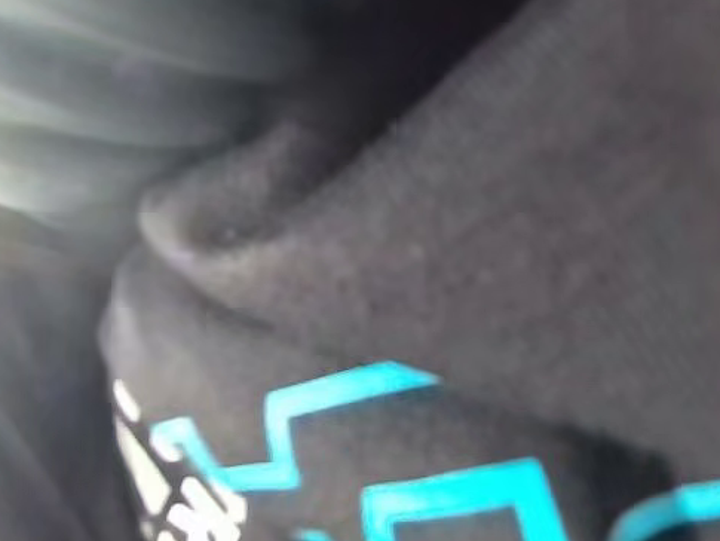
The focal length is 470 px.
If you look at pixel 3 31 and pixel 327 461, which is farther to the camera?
pixel 3 31

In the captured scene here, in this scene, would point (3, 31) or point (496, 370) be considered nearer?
point (496, 370)

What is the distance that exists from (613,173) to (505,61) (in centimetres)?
2.1

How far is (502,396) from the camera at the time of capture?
0.060m

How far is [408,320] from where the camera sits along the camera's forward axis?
0.201 ft

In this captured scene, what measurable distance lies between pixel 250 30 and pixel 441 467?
7.7 centimetres

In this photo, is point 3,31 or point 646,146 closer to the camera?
point 646,146

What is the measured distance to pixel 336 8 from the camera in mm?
74

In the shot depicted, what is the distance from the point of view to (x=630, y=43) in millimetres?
62

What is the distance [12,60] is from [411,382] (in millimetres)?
102

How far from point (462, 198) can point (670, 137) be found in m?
0.030

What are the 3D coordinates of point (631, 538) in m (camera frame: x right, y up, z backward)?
(0.030, -0.030, -0.049)

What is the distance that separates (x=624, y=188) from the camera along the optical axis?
0.060 metres

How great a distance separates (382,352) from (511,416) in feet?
0.063

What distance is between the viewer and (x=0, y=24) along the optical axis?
9.0 centimetres

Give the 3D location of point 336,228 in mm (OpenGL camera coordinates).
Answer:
(-3, 6, -68)

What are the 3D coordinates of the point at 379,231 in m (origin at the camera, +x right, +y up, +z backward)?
(0.003, 0.005, -0.062)

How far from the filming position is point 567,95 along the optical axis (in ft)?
0.202

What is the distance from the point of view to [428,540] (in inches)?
2.39

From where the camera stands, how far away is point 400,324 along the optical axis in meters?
0.062

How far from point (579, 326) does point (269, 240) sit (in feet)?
0.159
